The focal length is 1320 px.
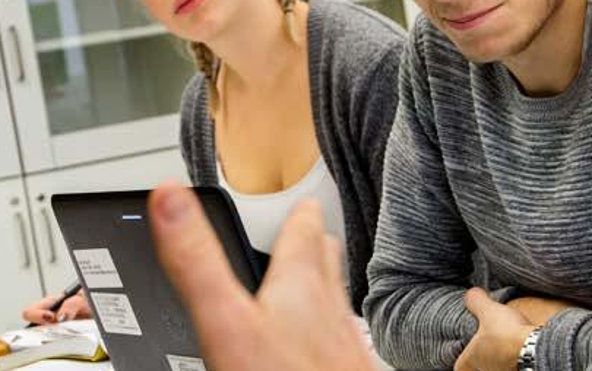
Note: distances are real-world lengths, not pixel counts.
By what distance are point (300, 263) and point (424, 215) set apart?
3.40 feet

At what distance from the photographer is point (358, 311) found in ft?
6.66

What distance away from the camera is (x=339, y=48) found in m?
2.15

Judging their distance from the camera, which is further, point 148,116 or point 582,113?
point 148,116

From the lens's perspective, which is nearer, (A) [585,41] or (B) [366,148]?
(A) [585,41]

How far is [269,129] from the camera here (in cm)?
228

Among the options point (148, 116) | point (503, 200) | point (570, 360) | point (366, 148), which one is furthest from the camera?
point (148, 116)

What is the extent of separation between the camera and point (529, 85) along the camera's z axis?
1.49 m

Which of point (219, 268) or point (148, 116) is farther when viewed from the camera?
point (148, 116)

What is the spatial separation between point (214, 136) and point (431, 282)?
0.86m

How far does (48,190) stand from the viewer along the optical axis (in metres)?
3.68

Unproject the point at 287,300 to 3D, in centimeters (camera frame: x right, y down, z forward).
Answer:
(0, 5, 60)

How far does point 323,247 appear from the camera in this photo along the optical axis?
64 centimetres

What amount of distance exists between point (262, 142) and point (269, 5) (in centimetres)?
24

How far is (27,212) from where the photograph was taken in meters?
3.64

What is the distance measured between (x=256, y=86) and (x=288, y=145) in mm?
151

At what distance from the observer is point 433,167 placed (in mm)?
1653

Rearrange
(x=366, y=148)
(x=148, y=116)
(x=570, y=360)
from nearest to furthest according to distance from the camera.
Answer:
1. (x=570, y=360)
2. (x=366, y=148)
3. (x=148, y=116)

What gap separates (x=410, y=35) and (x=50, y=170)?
214 centimetres

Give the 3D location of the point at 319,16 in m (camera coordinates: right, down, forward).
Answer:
(0.04, -0.29, 2.24)

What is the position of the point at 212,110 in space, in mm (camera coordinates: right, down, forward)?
(-152, -138, 2416)

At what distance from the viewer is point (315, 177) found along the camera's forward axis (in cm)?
214

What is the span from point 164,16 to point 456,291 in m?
1.00
